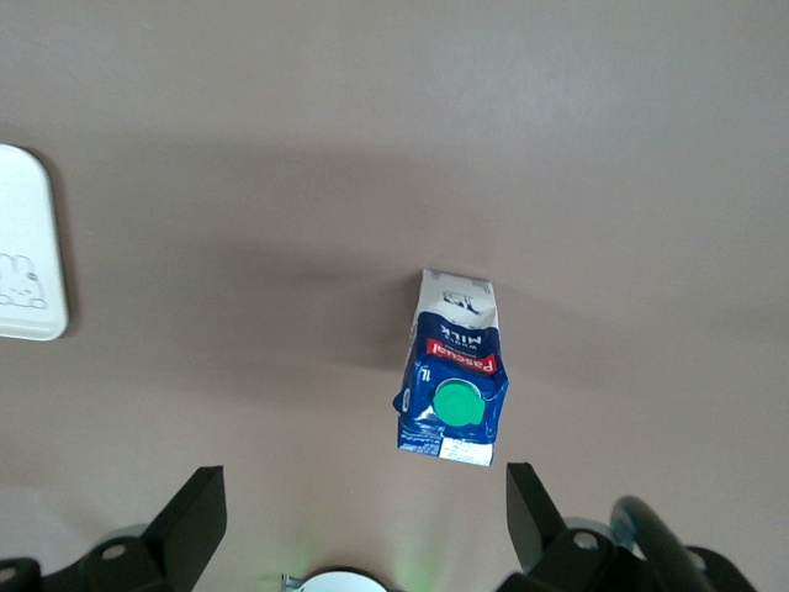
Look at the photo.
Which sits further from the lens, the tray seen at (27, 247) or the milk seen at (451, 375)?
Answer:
tray
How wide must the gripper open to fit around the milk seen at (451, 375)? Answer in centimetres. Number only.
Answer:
7.4
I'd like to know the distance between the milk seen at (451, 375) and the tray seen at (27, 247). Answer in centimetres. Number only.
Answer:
49.8
